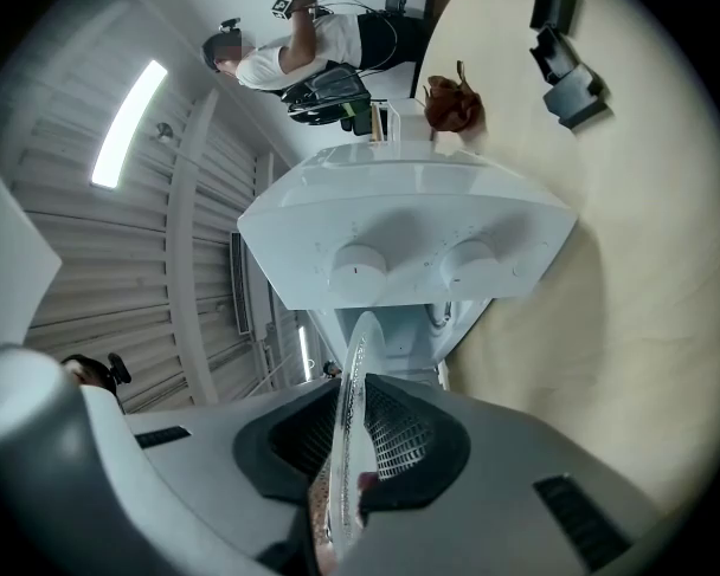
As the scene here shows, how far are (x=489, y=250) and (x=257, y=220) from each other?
0.140 meters

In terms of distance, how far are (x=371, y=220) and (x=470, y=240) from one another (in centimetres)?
6.5

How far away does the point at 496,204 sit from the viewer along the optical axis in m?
0.083

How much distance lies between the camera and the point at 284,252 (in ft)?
0.357

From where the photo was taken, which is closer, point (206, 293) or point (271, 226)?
point (271, 226)

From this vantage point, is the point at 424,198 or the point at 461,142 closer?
the point at 424,198

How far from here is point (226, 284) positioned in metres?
2.276

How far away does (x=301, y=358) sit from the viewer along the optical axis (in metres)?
3.987

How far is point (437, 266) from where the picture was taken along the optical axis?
119mm

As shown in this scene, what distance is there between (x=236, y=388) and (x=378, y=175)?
10.699 feet

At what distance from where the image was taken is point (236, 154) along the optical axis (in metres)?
2.227

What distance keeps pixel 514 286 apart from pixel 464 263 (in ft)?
0.299

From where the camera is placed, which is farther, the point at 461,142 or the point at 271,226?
the point at 461,142

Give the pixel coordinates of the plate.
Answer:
(353, 392)

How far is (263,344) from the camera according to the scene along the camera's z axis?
8.776 feet

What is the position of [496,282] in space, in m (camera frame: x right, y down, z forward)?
(0.116, -0.005, 0.131)

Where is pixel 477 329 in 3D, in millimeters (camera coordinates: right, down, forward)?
(202, 70, 271)

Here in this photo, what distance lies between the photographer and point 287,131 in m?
2.339
